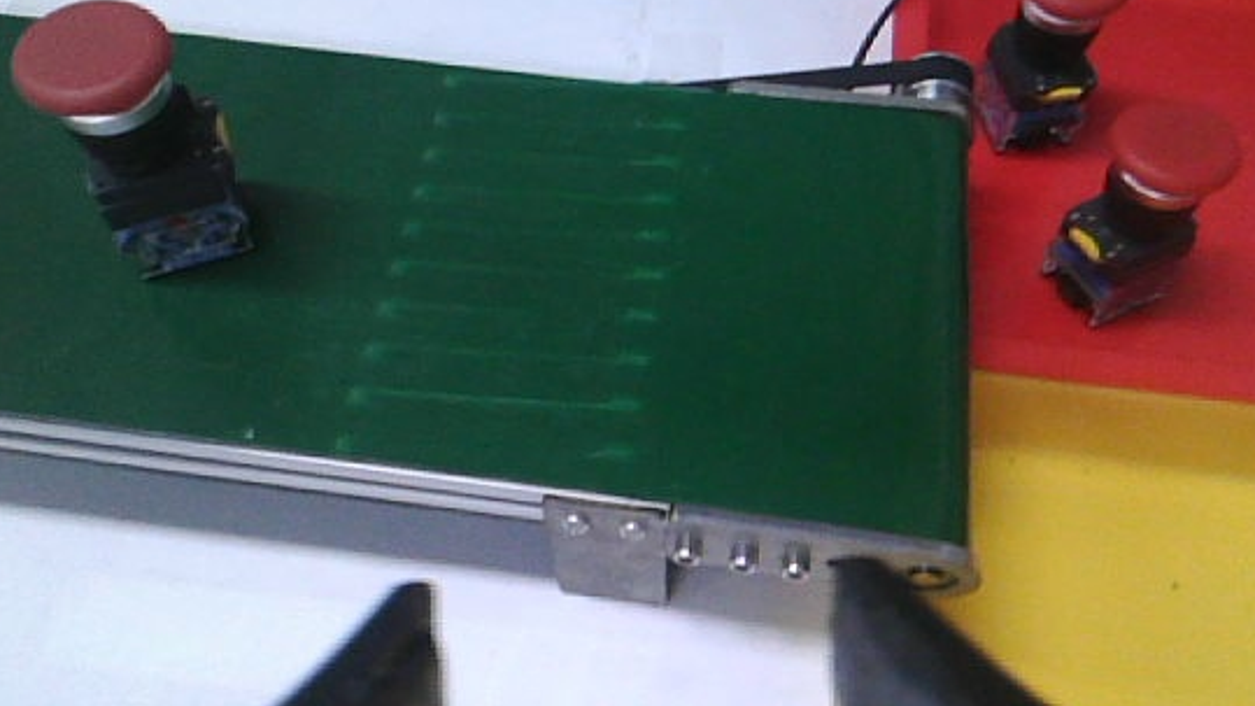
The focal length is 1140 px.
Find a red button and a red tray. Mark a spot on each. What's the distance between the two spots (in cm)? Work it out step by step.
Red button: at (91, 59), depth ≈ 28.8 cm
Red tray: at (1251, 12), depth ≈ 49.0 cm
Offset in the image plane ≈ 40.4 cm
Depth offset = 49.0 - 28.8 = 20.2 cm
Distance = sqrt(offset in the image plane^2 + depth offset^2) = sqrt(40.4^2 + 20.2^2) = 45.2 cm
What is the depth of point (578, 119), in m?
0.37
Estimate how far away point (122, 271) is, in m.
0.34
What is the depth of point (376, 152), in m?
0.36
